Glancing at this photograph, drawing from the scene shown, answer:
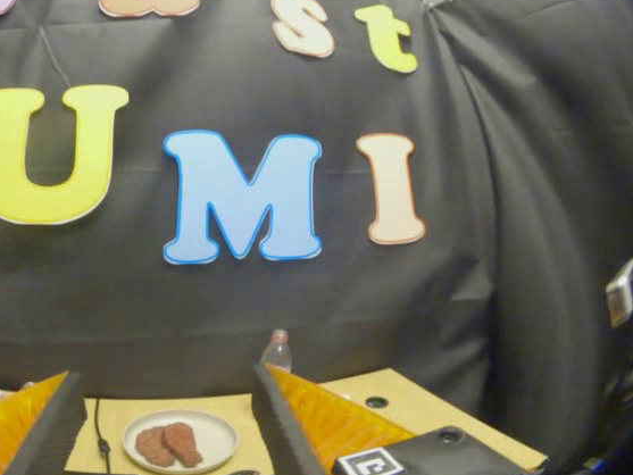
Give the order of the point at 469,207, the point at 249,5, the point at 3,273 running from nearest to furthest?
the point at 3,273 < the point at 249,5 < the point at 469,207

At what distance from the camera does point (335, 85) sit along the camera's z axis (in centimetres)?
90.3

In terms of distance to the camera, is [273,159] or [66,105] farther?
[273,159]

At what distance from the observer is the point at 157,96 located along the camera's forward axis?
2.158 ft

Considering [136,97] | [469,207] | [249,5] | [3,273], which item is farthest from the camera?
[469,207]

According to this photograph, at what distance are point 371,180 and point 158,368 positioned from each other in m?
0.70

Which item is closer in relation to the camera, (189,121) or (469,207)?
(189,121)

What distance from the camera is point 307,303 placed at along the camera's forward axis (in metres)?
0.82

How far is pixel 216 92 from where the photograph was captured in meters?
0.73

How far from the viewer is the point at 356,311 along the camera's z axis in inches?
35.35

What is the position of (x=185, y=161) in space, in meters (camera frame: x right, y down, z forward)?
(-0.255, -0.173, 0.674)

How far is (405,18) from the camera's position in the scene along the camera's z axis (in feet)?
3.79

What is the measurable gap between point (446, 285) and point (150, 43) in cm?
107.7

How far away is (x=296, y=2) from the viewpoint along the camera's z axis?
899 mm

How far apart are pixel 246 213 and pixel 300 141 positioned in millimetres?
236

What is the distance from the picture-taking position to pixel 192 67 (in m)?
0.71

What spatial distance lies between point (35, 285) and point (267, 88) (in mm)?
721

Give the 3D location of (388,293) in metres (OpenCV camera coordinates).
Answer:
(0.197, 0.163, 0.941)

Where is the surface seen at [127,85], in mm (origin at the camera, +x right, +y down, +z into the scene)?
(-372, -371, 627)

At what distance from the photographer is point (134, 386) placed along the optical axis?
0.67 metres

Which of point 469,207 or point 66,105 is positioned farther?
point 469,207

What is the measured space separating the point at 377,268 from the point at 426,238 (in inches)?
7.73

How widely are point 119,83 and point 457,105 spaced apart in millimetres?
1085
